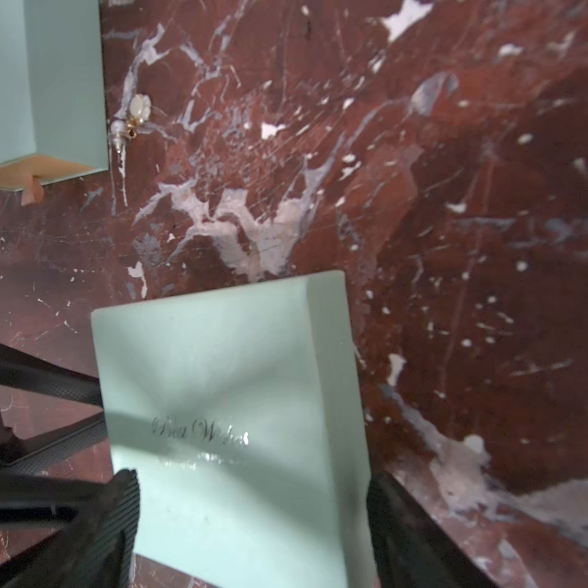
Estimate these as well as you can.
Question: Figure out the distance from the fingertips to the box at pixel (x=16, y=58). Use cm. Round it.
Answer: From the fingertips, the distance to the box at pixel (x=16, y=58) comes to 18cm.

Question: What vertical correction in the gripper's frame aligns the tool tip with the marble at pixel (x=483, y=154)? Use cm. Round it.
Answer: The up/down move of the end effector in its own frame that lines it up with the marble at pixel (x=483, y=154) is 8cm up.

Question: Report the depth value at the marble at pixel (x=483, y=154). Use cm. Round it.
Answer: From the viewpoint of this photo, the marble at pixel (x=483, y=154) is 9cm away.

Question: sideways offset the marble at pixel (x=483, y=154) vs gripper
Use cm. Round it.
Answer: The left-right offset of the marble at pixel (x=483, y=154) with respect to the end effector is 6cm right.

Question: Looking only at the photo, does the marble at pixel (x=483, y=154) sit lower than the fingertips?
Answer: No.

